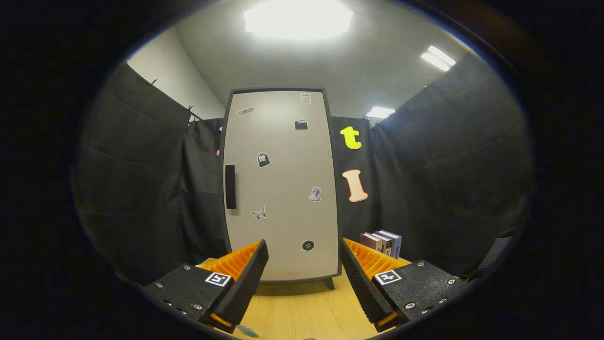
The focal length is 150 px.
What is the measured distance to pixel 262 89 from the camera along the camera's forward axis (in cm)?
46.7

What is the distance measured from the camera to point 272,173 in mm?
426

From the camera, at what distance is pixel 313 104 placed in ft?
1.57

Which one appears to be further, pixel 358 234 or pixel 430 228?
pixel 358 234

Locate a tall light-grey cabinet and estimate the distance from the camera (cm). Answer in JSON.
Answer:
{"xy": [282, 184], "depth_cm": 42.5}

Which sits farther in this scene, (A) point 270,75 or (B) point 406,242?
(A) point 270,75

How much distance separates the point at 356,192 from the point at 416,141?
2.522 feet

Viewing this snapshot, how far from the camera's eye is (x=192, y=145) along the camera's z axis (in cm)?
110.6

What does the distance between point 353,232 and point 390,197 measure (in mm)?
506

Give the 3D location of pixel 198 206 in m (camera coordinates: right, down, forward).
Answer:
(-0.815, 0.266, 0.959)

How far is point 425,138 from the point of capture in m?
0.67

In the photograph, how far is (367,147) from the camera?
1422mm

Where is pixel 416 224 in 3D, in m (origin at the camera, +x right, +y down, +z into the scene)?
(0.667, 0.330, 0.712)

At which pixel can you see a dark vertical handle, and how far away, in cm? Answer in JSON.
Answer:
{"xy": [230, 187], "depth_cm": 38.9}

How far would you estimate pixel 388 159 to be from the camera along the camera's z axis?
107.2 centimetres

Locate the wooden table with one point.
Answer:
(302, 307)

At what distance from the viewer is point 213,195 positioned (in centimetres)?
101.2

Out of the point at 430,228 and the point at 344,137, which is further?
the point at 344,137

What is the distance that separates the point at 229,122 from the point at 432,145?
3.162 ft

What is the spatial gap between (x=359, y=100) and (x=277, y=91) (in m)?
2.52
